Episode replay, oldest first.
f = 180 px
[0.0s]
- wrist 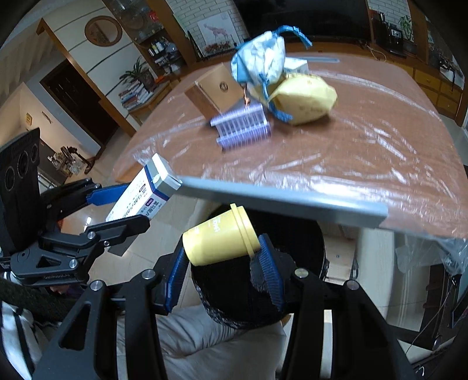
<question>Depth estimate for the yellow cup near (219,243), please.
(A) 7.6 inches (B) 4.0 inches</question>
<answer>(B)</answer>
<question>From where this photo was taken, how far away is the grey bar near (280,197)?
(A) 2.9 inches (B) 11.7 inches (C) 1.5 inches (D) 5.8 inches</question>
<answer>(D)</answer>
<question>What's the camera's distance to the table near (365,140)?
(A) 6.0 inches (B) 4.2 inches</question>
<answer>(A)</answer>
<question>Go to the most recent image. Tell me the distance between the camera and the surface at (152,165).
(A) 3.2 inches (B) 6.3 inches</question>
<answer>(B)</answer>
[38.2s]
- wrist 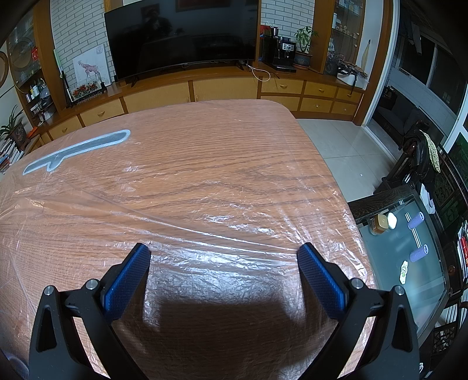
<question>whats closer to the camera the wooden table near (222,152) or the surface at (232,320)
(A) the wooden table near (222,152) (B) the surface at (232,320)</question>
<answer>(B)</answer>
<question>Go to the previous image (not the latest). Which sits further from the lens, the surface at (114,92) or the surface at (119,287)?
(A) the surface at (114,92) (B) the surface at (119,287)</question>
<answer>(A)</answer>
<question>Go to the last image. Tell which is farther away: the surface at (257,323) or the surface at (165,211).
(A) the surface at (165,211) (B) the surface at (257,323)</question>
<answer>(A)</answer>
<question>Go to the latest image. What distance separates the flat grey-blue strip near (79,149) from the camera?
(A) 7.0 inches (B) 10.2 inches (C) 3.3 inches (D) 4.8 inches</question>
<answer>(A)</answer>
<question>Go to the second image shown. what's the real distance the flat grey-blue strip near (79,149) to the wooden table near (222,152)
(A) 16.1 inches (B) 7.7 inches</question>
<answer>(B)</answer>
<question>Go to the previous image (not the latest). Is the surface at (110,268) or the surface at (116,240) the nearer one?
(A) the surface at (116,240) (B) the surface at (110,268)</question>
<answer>(A)</answer>
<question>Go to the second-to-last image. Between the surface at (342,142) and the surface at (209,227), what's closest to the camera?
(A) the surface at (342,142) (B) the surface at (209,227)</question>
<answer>(B)</answer>
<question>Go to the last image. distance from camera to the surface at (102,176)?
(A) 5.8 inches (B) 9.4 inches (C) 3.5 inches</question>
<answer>(A)</answer>
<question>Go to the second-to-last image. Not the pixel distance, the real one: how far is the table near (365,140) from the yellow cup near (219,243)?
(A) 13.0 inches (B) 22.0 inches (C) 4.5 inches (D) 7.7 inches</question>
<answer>(D)</answer>
